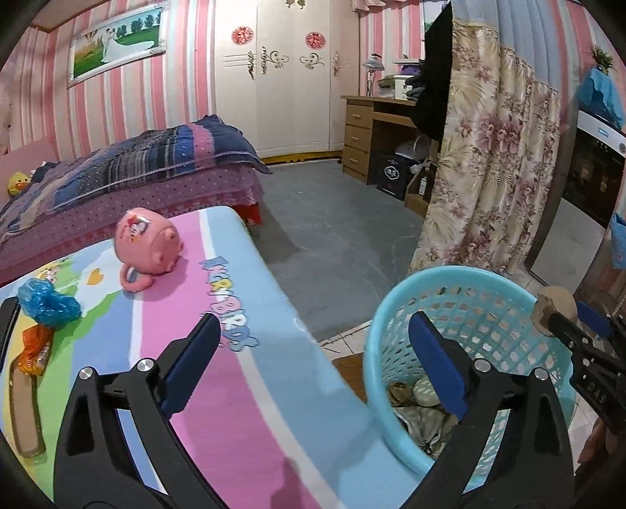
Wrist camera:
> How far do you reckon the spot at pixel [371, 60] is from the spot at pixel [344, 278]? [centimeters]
183.2
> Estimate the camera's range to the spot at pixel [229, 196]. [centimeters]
99.1
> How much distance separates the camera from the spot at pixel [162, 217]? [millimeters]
254
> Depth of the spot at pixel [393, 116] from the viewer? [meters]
1.425
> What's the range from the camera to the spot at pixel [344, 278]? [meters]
1.013
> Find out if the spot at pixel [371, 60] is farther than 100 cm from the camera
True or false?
True.
